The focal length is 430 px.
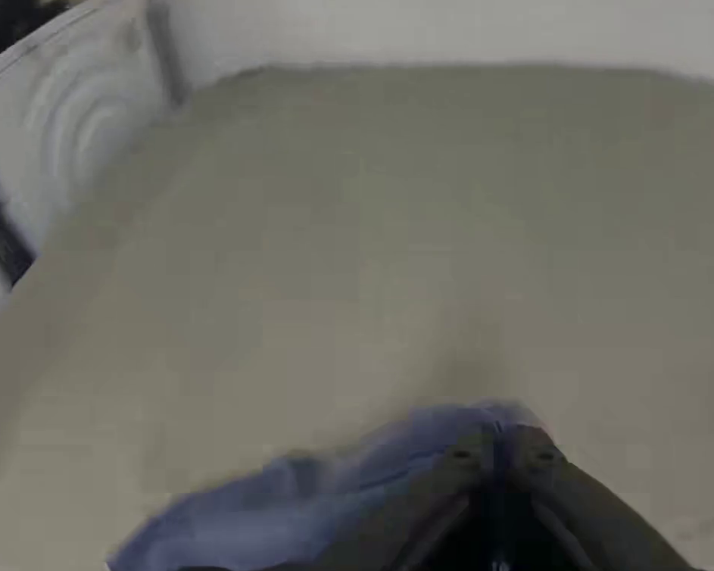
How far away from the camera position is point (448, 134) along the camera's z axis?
62.0 centimetres

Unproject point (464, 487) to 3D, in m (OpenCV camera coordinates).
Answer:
(0.020, 0.042, 0.082)

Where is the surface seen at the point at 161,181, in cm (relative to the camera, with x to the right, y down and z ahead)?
(-35.4, -16.9, 71.5)

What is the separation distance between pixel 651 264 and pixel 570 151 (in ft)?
0.777

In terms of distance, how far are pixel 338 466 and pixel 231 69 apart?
1.136 metres

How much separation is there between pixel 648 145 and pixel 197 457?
27.43 inches

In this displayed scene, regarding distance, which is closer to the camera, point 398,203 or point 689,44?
point 398,203

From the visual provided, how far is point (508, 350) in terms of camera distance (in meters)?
0.357

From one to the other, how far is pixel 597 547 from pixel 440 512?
31mm

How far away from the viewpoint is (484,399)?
1.098ft

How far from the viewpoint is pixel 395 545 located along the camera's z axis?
0.069 m

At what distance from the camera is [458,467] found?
0.296ft

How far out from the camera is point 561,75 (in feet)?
2.418

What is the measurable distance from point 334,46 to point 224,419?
0.927 metres

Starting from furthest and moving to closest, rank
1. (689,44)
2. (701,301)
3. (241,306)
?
(689,44)
(241,306)
(701,301)

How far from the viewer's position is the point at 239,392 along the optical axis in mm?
402

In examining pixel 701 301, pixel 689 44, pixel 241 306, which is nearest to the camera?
pixel 701 301

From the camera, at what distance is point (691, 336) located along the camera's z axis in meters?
0.307

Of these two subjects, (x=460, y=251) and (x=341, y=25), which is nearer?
(x=460, y=251)

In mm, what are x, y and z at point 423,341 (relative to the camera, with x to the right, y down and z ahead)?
(59, 51, 386)

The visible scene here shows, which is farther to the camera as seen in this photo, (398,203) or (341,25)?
(341,25)

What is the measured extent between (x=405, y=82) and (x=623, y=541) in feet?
2.873

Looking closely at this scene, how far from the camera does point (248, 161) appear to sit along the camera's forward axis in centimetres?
68.3
